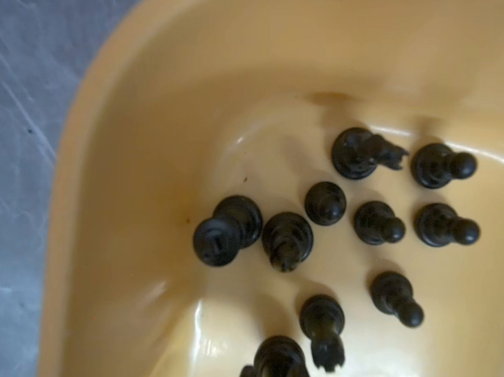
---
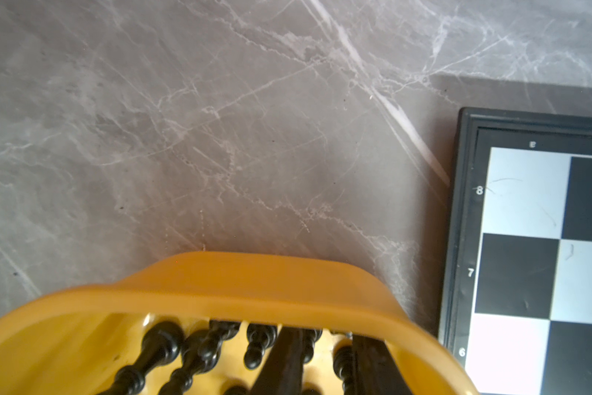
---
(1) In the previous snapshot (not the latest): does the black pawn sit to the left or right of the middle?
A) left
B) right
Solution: B
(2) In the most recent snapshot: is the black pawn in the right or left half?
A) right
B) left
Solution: B
